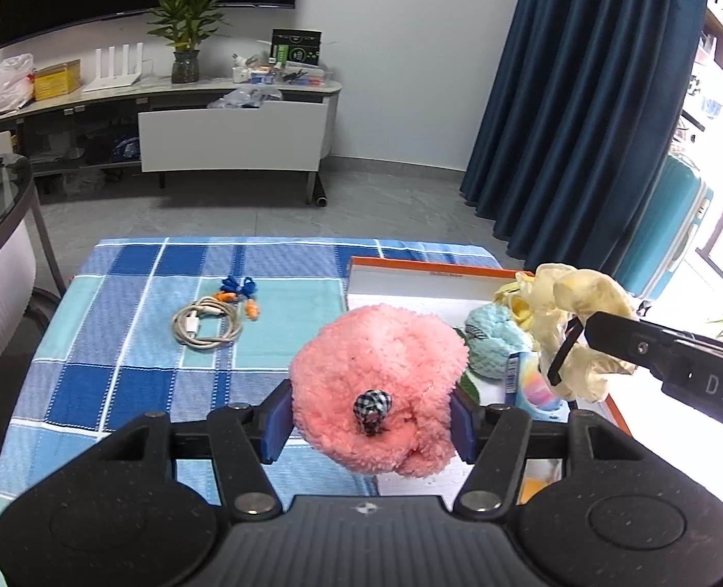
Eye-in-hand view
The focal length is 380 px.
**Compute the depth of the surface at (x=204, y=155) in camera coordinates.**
95.2 centimetres.

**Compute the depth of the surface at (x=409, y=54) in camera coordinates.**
119.7 centimetres.

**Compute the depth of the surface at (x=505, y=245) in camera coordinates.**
125.3 centimetres.

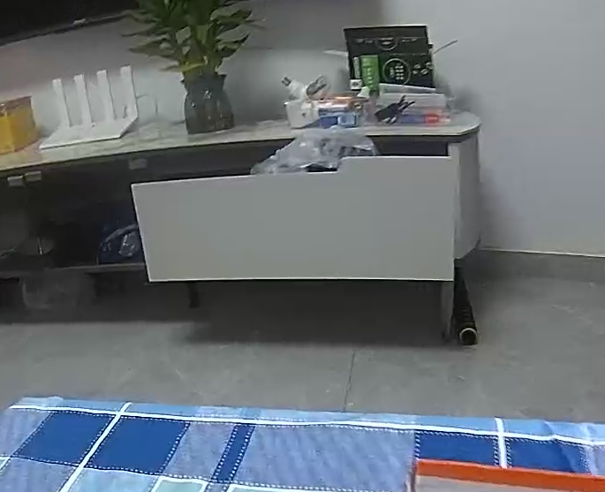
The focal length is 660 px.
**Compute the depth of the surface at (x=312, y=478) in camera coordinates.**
38.6 centimetres.

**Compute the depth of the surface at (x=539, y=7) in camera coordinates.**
139.4 centimetres.

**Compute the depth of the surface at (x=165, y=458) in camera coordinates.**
41.2 centimetres.

